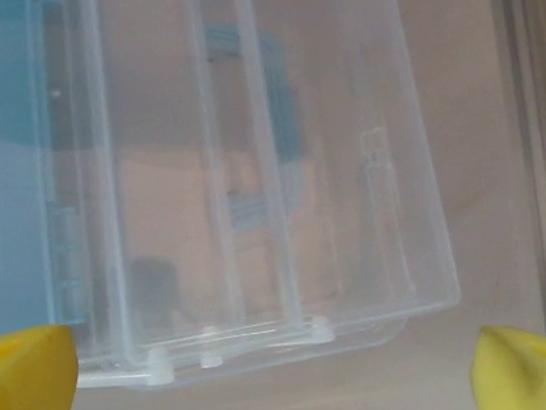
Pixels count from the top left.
(1) Please estimate how far the point at (368,13) lies from the point at (62,21). I need it in cm.
Solution: About 20 cm.
(2) If I drew a straight line from the point at (496,26) to the point at (228,67), how long would it be, in cm?
Solution: Roughly 21 cm in a straight line.
(3) Please tell me the depth of the point at (62,21) as seen from the camera. I need it in cm.
Solution: 30 cm or so.
(4) In three-dimensional space, how far apart are the point at (333,194) and the point at (422,160), in cm?
Solution: Best guess: 7 cm.
(5) Depth to the point at (228,67), please. I need it in cm.
Solution: The depth is 32 cm.
(6) What is the distance between the camera and the point at (422,160), in cm?
Solution: The point at (422,160) sits about 34 cm away.
(7) Let me know the depth of the point at (496,26). I need it in cm.
Solution: That's 38 cm.
